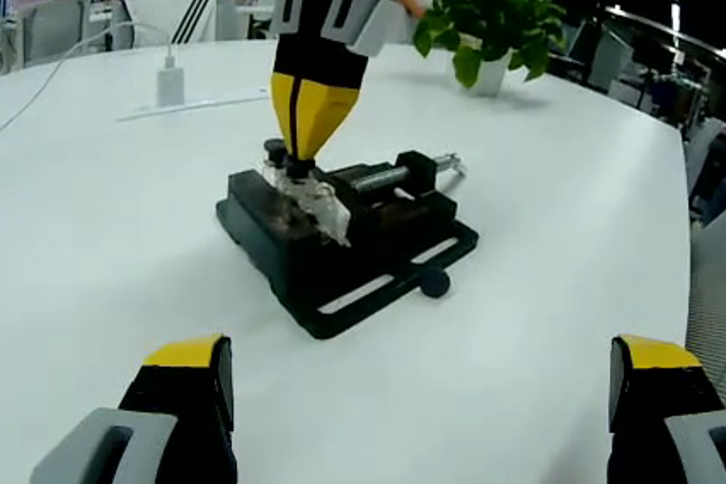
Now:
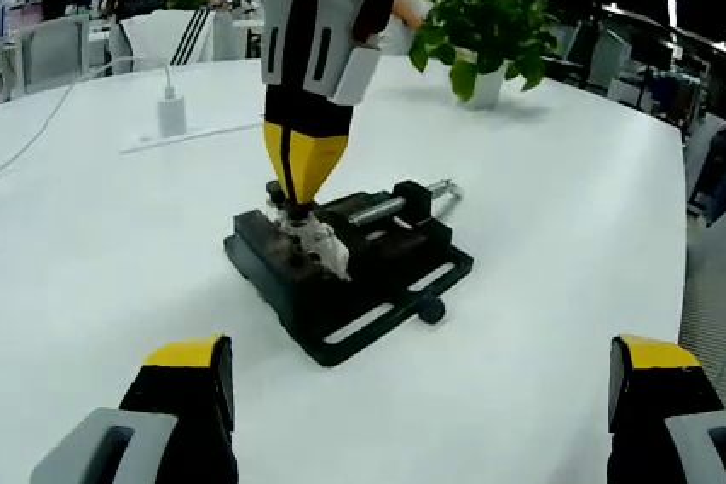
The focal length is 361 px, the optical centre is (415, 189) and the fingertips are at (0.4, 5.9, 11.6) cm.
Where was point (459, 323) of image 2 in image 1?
[463, 300]
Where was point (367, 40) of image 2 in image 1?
out of view
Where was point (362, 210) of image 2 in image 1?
[364, 177]
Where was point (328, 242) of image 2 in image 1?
[327, 203]
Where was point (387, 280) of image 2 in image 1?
[388, 250]
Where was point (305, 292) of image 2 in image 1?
[301, 255]
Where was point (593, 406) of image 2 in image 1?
[594, 401]
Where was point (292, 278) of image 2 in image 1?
[288, 238]
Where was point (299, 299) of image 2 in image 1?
[293, 262]
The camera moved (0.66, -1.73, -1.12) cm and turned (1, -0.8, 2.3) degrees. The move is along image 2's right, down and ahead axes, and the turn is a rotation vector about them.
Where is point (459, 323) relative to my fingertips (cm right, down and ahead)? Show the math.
Match in image 1: (463, 300)
Lens distortion: too large to triangulate
Depth ≈ 22.7 cm
Right of the camera ≈ 2.9 cm
Down from the camera ≈ 8.9 cm
Offset = (right, down, depth) − fingertips = (2.9, 8.9, 22.7) − (0.4, 5.9, 11.6) = (2.5, 3.0, 11.1) cm
Would the fingertips close on that exact spot? no
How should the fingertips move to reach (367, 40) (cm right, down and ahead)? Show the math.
Match in image 1: out of view, so can't triangulate
Depth ≈ 16.2 cm
Right of the camera ≈ -2.3 cm
Down from the camera ≈ -7.2 cm
Offset = (right, down, depth) − fingertips = (-2.3, -7.2, 16.2) − (0.4, 5.9, 11.6) = (-2.7, -13.1, 4.6) cm
Would the fingertips close on that exact spot? no
